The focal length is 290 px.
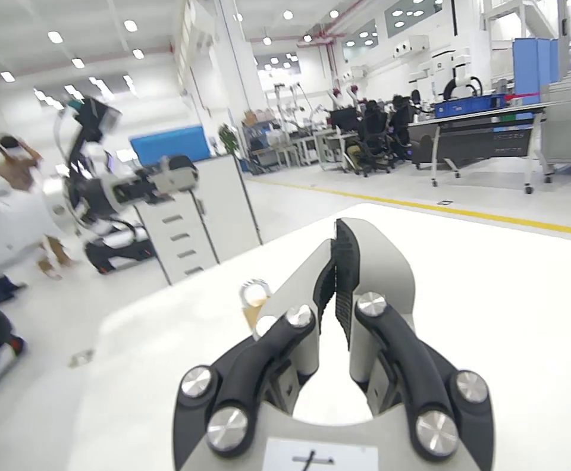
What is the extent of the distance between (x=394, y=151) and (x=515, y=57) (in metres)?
3.191

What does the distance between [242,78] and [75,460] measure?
5.563m

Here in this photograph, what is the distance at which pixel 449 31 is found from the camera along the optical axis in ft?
16.277

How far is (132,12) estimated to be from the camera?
4.917m

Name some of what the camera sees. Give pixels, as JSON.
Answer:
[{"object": "padlock", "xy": [253, 297]}]

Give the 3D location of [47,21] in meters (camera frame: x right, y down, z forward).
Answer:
(-3.785, -3.374, 4.466)

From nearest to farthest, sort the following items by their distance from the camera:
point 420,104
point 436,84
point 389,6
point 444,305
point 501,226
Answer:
1. point 444,305
2. point 501,226
3. point 436,84
4. point 420,104
5. point 389,6

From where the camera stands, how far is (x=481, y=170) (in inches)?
120.17

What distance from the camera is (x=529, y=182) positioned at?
7.119 feet

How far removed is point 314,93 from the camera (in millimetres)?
6559

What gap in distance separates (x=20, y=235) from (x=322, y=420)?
39.8cm

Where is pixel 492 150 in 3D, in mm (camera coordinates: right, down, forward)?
(2032, -850, 2510)

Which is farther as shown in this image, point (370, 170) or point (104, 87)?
point (104, 87)

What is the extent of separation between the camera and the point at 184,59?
6074mm

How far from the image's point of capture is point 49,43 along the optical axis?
512.5 centimetres

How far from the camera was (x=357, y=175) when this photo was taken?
16.033 ft

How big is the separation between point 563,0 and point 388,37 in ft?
15.245

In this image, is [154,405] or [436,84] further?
[436,84]
